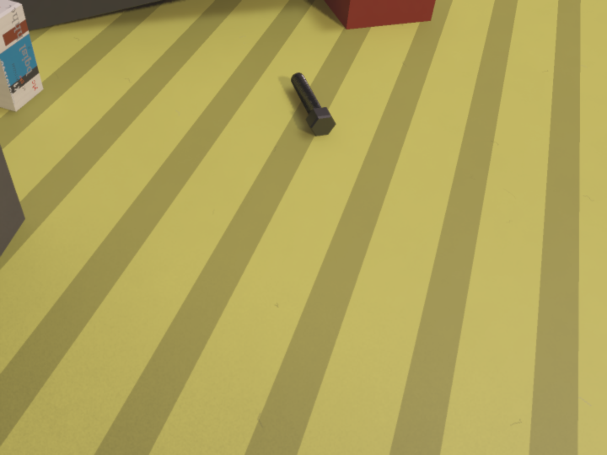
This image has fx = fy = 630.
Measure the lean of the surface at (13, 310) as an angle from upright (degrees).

90

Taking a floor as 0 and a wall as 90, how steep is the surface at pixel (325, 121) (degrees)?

88

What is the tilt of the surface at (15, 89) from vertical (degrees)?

0

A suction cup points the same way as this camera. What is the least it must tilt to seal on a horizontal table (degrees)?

45

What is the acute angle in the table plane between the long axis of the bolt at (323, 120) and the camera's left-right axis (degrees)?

72

